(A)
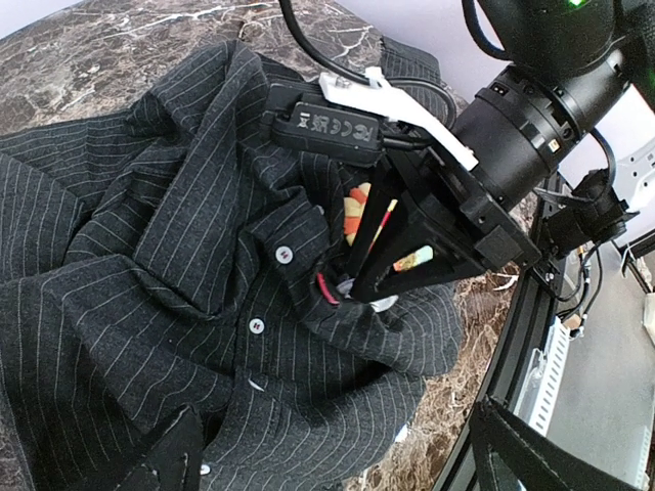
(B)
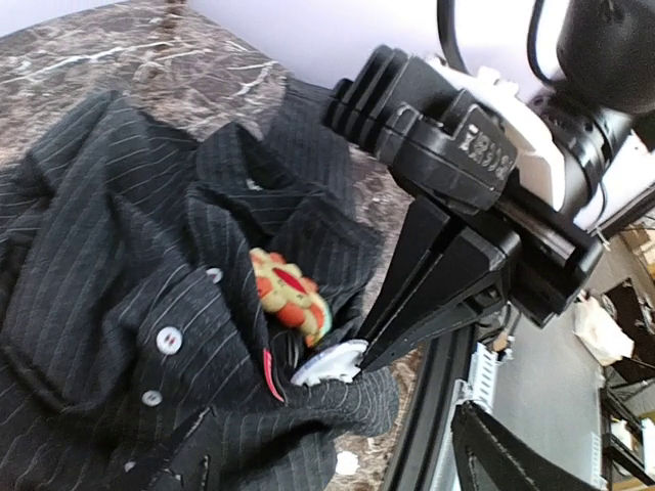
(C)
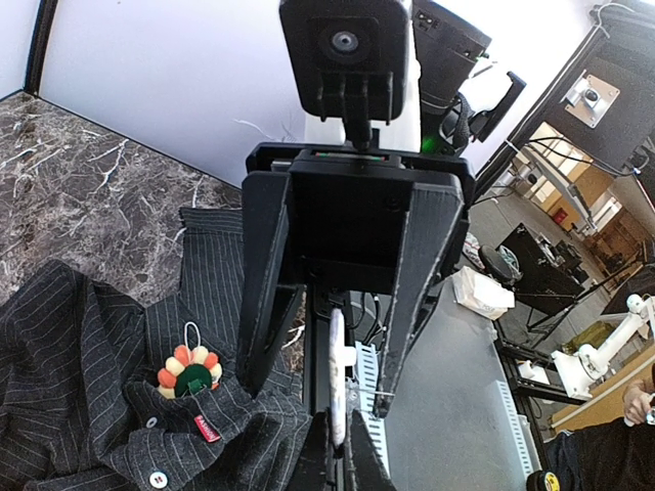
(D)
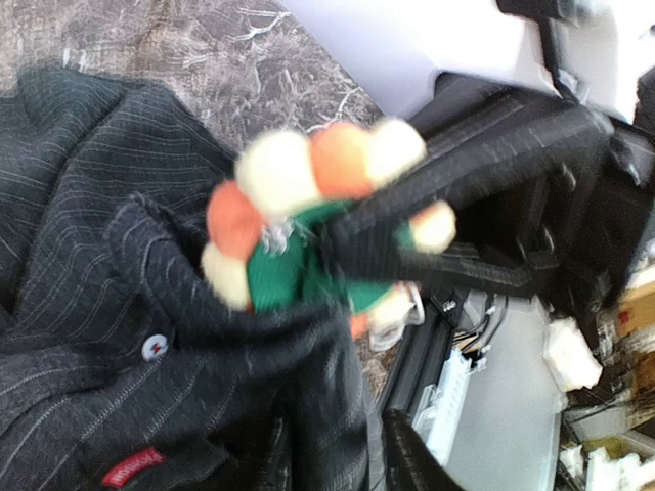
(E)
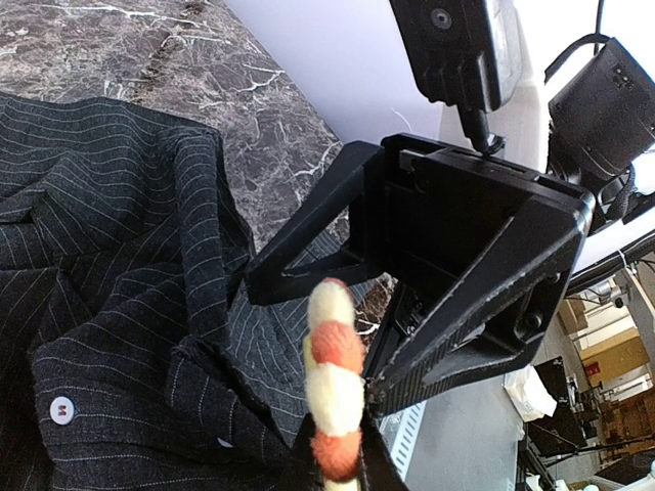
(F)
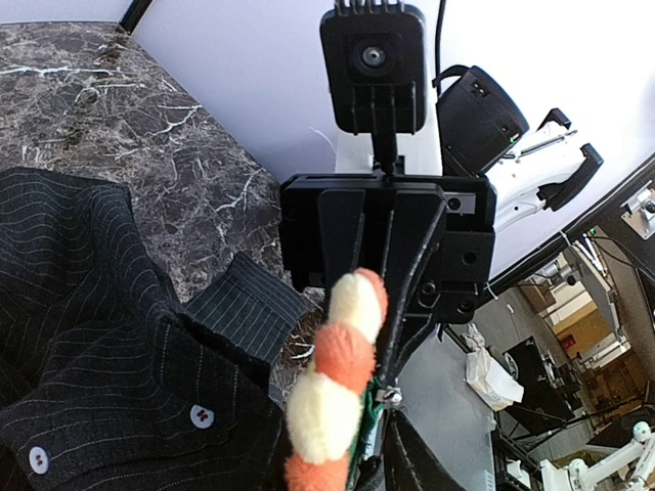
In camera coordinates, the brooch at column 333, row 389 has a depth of 6.1 centimetres.
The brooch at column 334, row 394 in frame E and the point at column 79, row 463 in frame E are 10.8 centimetres apart.
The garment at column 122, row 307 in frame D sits 14.7 centimetres from the camera.
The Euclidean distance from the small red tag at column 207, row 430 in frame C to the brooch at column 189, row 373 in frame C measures 9.3 centimetres.
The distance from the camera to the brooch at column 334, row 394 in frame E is 6.8 centimetres.
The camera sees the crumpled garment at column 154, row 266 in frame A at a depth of 19.9 centimetres.
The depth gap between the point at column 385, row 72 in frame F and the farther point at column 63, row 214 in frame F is 14.1 centimetres.
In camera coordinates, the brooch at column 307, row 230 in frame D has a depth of 7.4 centimetres.
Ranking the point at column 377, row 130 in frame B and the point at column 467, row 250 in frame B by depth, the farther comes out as the point at column 467, row 250 in frame B.
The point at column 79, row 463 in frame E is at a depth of 9.0 centimetres.
